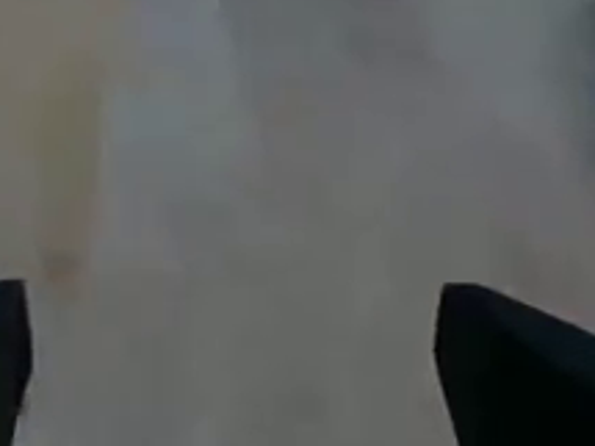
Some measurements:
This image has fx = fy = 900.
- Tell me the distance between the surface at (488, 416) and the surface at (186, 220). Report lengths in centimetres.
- 22.8 cm.
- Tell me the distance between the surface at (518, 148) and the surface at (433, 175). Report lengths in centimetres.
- 4.0 cm.
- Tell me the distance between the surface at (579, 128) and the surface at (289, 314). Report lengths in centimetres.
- 15.2 cm.
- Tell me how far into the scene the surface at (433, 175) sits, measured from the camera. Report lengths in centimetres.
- 35.0 cm.
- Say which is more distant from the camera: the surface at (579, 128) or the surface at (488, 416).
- The surface at (579, 128).
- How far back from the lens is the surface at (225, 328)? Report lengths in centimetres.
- 29.5 cm.
